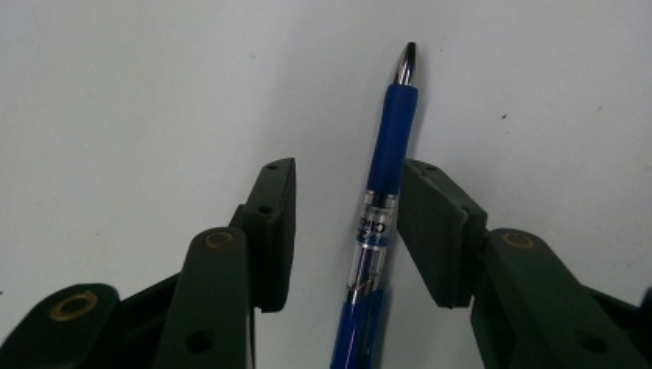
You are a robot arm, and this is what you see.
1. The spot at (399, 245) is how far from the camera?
5.1 inches.
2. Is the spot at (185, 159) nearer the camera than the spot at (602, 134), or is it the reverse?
The spot at (602, 134).
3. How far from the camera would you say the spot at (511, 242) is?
2.8 inches.
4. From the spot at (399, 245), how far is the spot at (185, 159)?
4.2 inches.
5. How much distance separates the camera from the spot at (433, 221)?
3.4 inches.
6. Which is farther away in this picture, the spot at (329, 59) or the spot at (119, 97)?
The spot at (119, 97).
